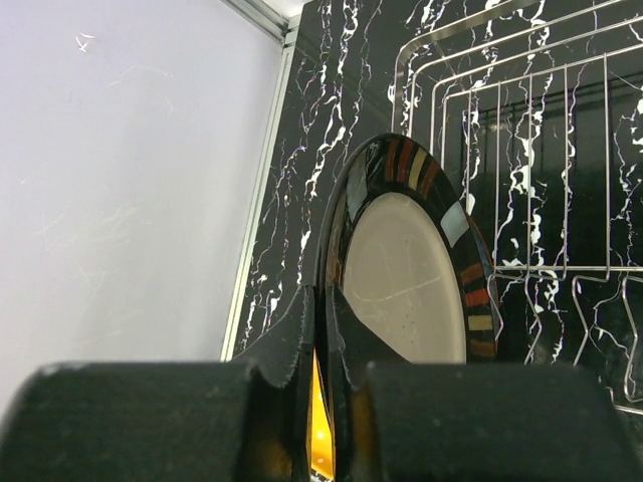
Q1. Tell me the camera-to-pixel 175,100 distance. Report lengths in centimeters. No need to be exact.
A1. 61 centimeters

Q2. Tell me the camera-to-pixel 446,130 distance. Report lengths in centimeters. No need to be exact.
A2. 46 centimeters

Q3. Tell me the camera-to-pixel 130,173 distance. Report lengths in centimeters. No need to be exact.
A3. 58 centimeters

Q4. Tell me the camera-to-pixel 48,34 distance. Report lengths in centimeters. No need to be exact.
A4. 48 centimeters

